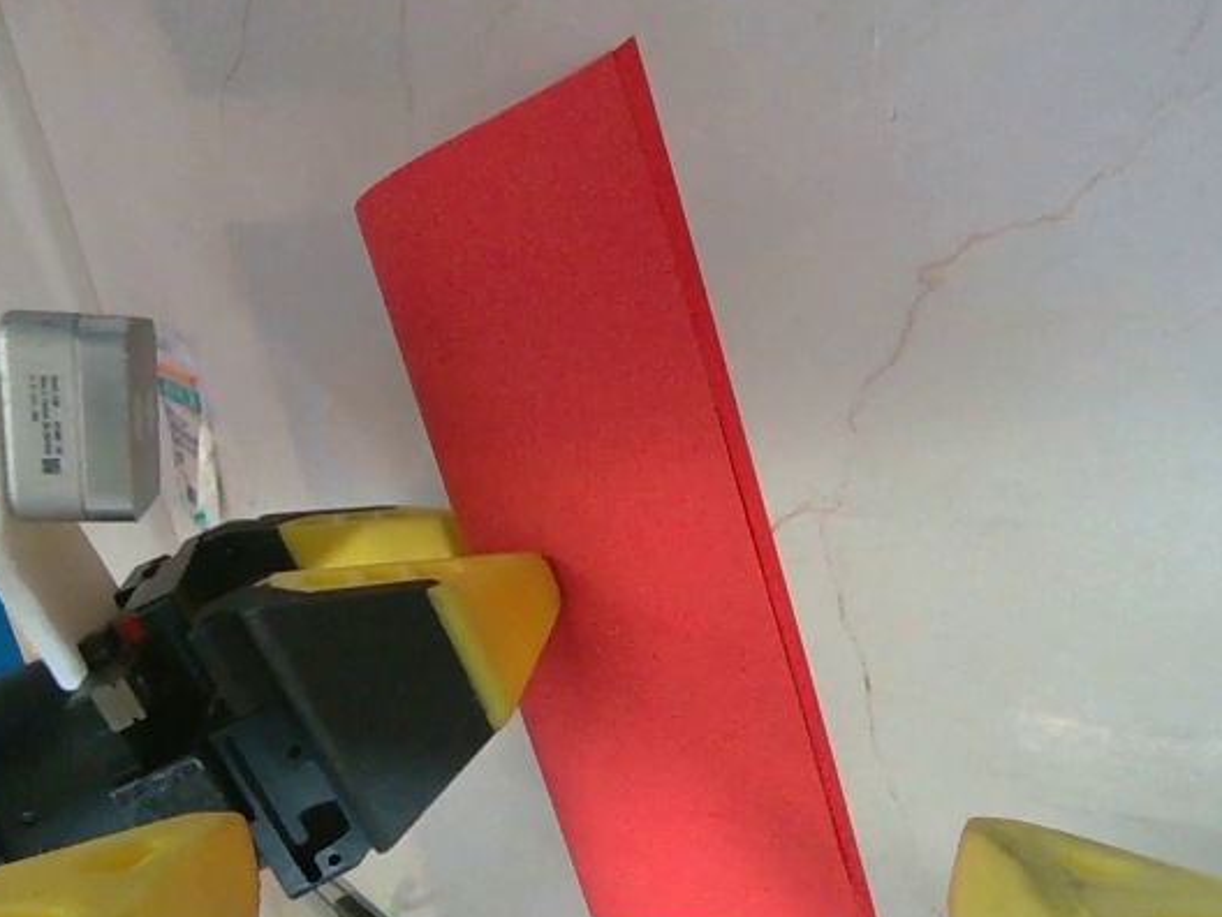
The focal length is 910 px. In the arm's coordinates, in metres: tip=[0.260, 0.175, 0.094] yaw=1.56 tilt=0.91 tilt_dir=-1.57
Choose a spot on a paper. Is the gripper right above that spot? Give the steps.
Paper: pixel (621, 556)
Where the gripper would land: (1034, 602)
Error right in the picture ~ -0.100 m
Error up in the picture ~ -0.035 m, after correcting for the viewing angle (in raw pixels, the point is above the landing spot)
Picture right, in the arm's axes = (cos(yaw), sin(yaw)) = (cos(1.56), sin(1.56)) = (0.011, 1.000)
Picture up, in the arm's axes = (-sin(yaw), cos(yaw)) = (-1.000, 0.011)
Move = error right * picture right + error up * picture up = -0.100 * (0.011, 1.000) + (-0.035) * (-1.000, 0.011) = (0.034, -0.100) m
Target = tip + move = (0.260, 0.175) + (0.034, -0.100) = (0.294, 0.075) m
Distance to move = sqrt(0.034**2 + (-0.100)**2) = 0.106 m
Lined up (within 0.02 m)? 0.106 >= 0.02, so no
